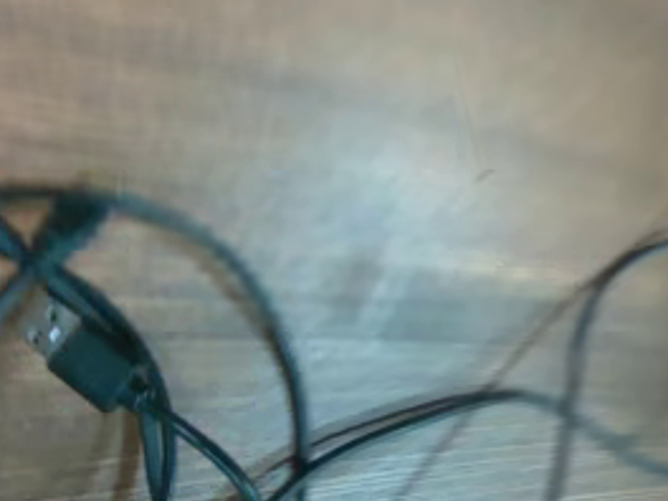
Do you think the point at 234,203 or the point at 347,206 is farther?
the point at 347,206

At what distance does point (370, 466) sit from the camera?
0.877ft

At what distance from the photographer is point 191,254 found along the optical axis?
220mm

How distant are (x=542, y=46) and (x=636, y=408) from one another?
6.73 inches

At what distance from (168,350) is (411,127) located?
99mm

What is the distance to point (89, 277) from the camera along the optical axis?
8.14 inches

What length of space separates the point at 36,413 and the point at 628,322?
0.240 m

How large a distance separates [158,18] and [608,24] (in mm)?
176

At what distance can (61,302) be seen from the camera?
0.663 ft

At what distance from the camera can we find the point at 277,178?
23.2 centimetres

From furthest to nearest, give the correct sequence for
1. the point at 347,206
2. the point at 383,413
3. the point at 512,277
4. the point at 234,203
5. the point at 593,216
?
1. the point at 593,216
2. the point at 512,277
3. the point at 383,413
4. the point at 347,206
5. the point at 234,203

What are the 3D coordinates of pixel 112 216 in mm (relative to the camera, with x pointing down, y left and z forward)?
(-8, 52, 208)

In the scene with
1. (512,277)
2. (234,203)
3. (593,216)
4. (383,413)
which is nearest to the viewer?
(234,203)

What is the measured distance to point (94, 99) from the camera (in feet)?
0.661

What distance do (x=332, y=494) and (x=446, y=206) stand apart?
0.328 feet

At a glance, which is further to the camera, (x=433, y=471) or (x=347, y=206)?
(x=433, y=471)

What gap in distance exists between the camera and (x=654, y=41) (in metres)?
0.321

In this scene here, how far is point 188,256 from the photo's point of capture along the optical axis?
0.724 feet

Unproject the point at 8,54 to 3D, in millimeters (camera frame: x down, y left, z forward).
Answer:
(-42, 68, 190)

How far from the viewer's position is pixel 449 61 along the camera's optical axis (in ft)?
0.857

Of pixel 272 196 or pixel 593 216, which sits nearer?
pixel 272 196

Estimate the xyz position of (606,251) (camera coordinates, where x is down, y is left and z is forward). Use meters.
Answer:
(0.000, -0.111, 0.323)

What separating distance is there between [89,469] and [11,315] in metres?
0.045
